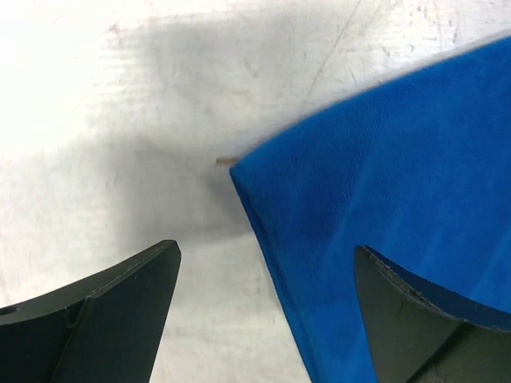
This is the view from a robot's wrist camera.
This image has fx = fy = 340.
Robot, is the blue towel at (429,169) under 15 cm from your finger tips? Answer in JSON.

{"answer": true}

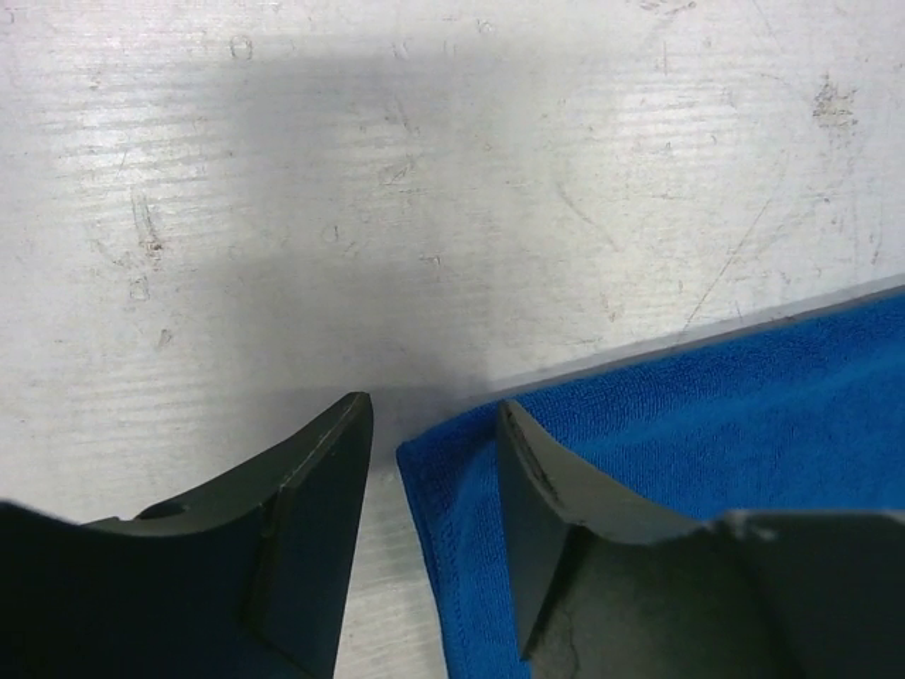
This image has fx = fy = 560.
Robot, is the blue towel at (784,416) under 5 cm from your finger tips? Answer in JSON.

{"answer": false}

